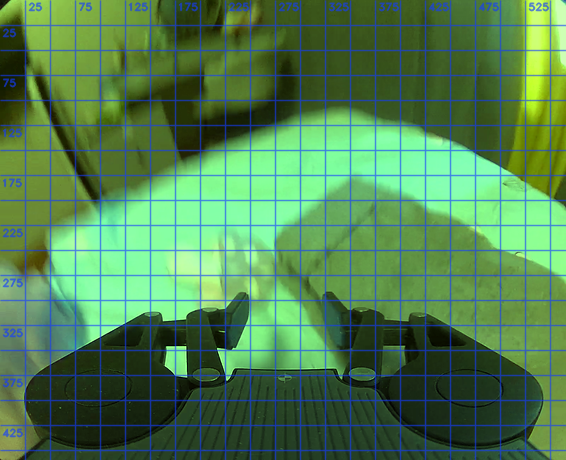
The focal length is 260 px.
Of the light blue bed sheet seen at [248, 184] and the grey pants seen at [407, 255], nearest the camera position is the grey pants.
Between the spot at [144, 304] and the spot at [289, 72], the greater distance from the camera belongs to the spot at [289, 72].
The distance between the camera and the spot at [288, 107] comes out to 135.7 cm.
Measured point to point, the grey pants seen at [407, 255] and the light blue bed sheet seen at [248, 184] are 22.4 cm apart.
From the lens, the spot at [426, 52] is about 71.8 cm away.
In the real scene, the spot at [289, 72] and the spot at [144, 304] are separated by 134.2 cm, point to point.
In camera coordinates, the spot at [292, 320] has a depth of 20.8 cm.
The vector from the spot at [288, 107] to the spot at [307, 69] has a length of 27.4 cm.
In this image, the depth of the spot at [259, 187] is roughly 34.2 cm.
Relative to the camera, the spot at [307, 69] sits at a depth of 112.3 cm.
